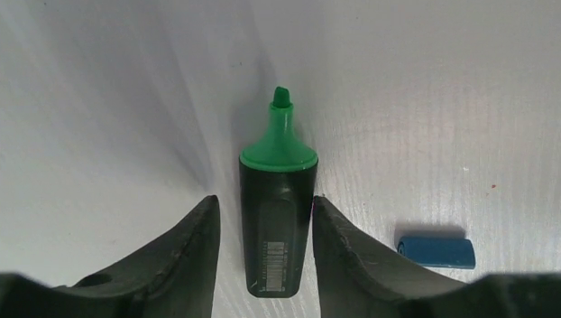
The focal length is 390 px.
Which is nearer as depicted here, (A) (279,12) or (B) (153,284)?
(B) (153,284)

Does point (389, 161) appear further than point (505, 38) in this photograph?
Yes

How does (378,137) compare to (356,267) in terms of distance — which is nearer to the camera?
(356,267)

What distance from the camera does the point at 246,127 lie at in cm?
13.9

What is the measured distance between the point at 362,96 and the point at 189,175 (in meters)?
0.07

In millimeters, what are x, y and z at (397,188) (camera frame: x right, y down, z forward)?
(46, 12, 156)

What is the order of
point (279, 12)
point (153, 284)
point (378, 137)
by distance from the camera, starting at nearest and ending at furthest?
point (153, 284) → point (279, 12) → point (378, 137)

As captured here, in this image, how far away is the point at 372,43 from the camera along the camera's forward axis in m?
0.12

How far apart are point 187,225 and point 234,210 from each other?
0.05 metres

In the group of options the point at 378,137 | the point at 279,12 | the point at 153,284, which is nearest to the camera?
the point at 153,284

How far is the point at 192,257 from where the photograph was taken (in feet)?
0.30

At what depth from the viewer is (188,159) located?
0.15 metres

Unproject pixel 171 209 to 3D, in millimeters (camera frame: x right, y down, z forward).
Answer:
(-45, 21, 159)

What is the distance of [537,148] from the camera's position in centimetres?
14.7

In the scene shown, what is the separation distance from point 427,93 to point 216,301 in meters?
0.14

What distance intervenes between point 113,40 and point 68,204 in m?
0.07

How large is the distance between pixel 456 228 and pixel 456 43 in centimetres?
8.2

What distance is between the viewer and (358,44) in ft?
0.41

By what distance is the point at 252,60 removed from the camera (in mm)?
126

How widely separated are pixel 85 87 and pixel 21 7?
29 mm

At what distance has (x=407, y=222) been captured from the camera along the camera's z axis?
0.17 metres

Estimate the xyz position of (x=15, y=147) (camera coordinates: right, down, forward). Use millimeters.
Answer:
(-99, -4, 141)

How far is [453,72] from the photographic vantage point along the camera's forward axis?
13.0cm
